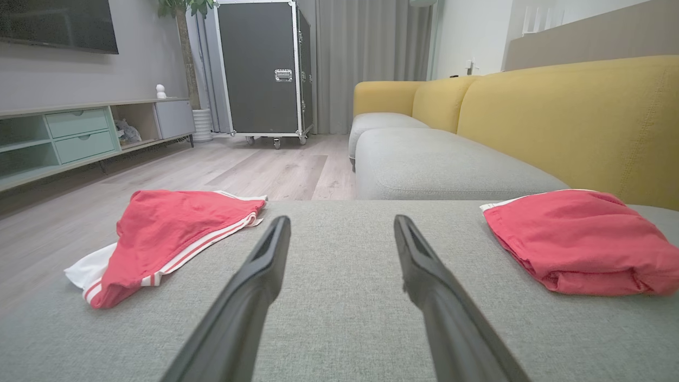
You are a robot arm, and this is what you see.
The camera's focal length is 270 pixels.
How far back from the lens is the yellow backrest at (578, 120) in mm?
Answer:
The yellow backrest at (578, 120) has a depth from the camera of 752 mm.
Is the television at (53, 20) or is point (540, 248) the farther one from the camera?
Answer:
Depth comparison of the television at (53, 20) and point (540, 248): the farther is the television at (53, 20).
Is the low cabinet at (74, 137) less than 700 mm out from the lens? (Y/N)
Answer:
N
